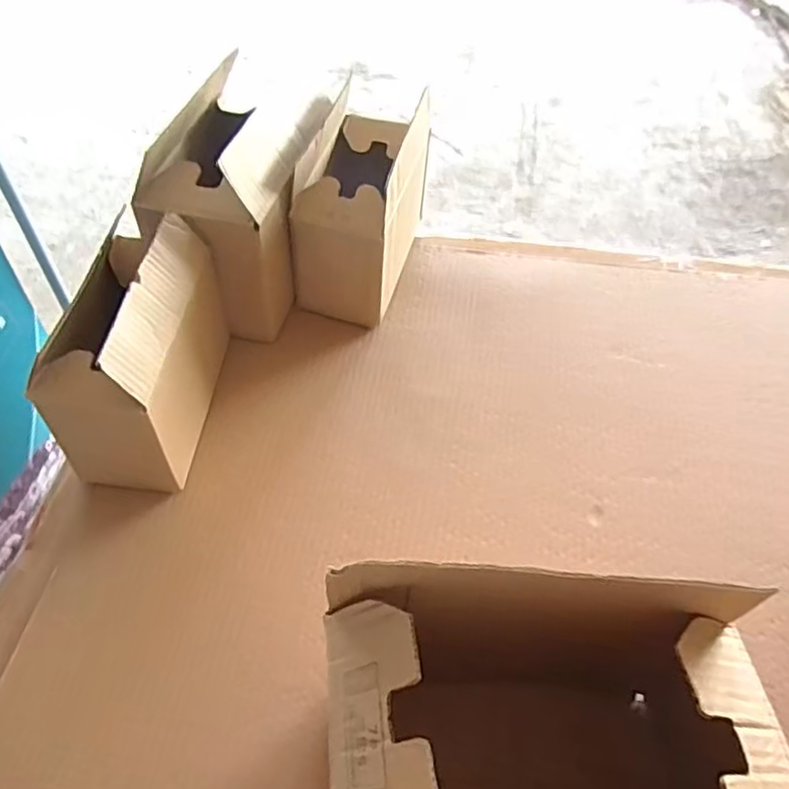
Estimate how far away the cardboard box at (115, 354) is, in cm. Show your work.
Endpoints: (175, 215), (91, 483)
Real size ≈ 25.9 cm
Apparent size = sqrt((175 - 91)^2 + (483 - 215)^2) = 281 px
Focal length ≈ 650 px
Distance = focal length * real size / apparent size = 650 * 25.9 / 281 = 59.9 cm
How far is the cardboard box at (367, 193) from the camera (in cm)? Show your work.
Endpoints: (346, 87), (319, 315)
Real size ≈ 25.4 cm
Apparent size = sqrt((346 - 319)^2 + (315 - 87)^2) = 230 px
Distance = focal length * real size / apparent size = 650 * 25.4 / 230 = 71.8 cm
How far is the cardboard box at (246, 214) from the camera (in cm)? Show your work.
Endpoints: (295, 92), (245, 339)
Real size ≈ 27.0 cm
Apparent size = sqrt((295 - 245)^2 + (339 - 92)^2) = 252 px
Distance = focal length * real size / apparent size = 650 * 27.0 / 252 = 69.6 cm
